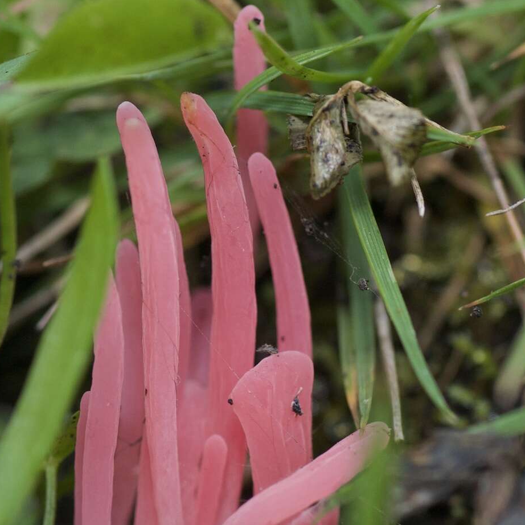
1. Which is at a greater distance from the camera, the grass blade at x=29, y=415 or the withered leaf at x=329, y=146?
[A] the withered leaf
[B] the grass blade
A
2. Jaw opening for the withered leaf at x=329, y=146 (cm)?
0.9 cm
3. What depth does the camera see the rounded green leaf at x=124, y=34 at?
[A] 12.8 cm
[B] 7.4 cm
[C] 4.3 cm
A
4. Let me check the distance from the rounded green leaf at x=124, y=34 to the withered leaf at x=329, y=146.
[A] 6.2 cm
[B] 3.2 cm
B
